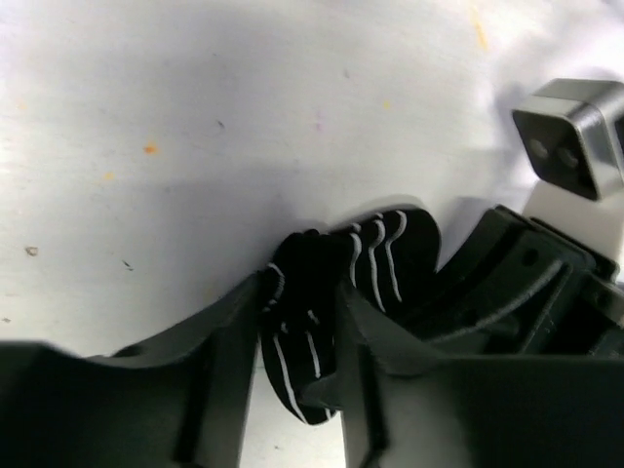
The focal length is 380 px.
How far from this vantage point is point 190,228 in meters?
0.13

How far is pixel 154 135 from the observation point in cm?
11.1

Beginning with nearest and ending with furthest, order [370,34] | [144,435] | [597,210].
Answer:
[144,435], [370,34], [597,210]

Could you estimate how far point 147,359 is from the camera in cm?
6.4

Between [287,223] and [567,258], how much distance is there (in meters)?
0.10

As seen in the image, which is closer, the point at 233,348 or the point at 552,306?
the point at 233,348

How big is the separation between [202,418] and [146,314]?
0.230 feet

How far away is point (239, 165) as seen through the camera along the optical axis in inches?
5.06

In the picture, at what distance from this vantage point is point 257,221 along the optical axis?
0.14m

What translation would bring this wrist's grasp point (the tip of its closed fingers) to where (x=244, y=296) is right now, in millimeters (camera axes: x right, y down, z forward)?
(-14, 1, -34)

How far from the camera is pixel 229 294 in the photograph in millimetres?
116

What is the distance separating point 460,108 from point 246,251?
0.382ft

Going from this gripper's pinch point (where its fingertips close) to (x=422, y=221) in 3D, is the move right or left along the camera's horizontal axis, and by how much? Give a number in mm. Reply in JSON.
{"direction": "right", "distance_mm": 60}

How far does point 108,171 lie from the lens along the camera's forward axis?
0.11 metres

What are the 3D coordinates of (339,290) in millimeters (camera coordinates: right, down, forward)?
(9, 17, 124)

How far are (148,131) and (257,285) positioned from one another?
6.2 cm

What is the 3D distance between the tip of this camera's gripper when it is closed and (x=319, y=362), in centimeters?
4.1

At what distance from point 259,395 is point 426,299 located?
9.1cm

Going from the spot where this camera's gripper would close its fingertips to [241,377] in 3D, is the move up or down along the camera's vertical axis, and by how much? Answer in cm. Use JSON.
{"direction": "down", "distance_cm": 2.4}

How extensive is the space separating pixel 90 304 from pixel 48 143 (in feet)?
0.17

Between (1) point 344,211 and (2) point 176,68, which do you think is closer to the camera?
(2) point 176,68

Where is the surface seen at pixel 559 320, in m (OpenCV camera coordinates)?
(0.096, 0.032, 0.146)

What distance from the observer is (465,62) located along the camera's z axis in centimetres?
16.3

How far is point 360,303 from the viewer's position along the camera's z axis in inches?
4.29

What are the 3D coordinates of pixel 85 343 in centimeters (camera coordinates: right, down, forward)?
(-7.5, 3.6, 12.5)

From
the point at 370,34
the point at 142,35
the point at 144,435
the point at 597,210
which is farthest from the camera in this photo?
the point at 597,210
